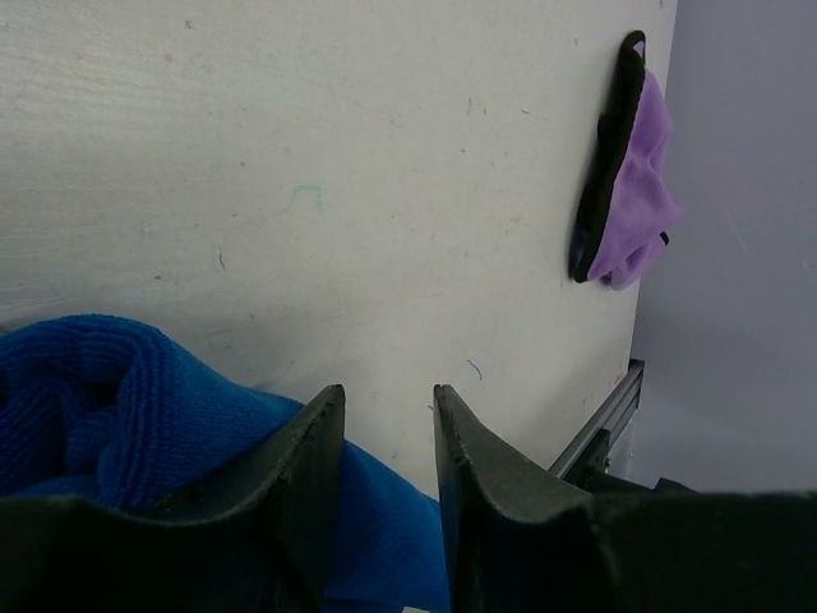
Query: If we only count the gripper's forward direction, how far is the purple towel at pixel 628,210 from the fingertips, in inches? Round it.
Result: 9 inches.
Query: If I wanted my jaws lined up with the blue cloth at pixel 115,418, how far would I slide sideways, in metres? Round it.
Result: Left: 0.05 metres.
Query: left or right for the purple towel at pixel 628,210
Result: Right.
